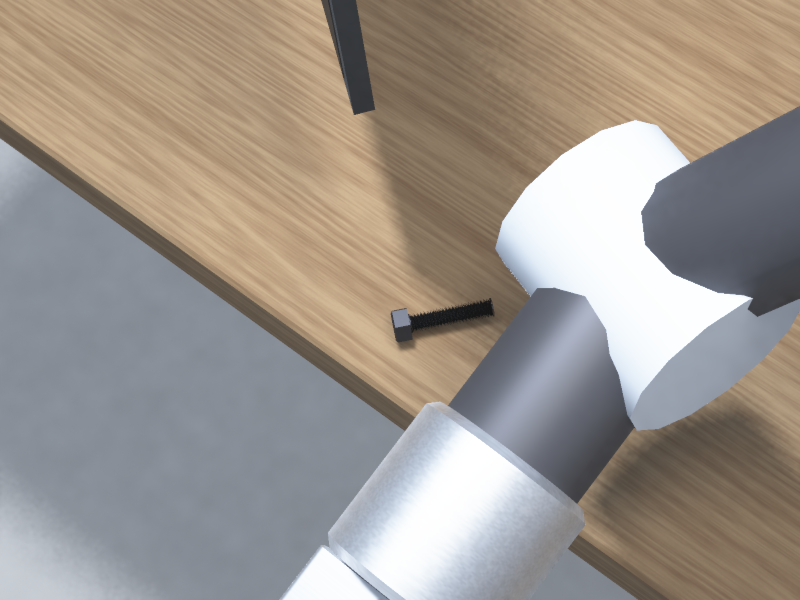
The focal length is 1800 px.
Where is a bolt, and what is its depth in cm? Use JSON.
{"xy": [437, 317], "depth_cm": 71.5}
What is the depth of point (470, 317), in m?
0.71
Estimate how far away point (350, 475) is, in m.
1.58
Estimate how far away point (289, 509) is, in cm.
156.8
